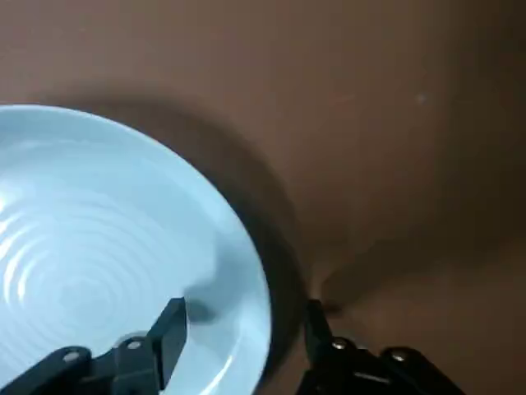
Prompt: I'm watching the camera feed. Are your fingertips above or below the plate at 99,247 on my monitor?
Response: Below.

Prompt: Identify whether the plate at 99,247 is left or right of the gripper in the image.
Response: Left.

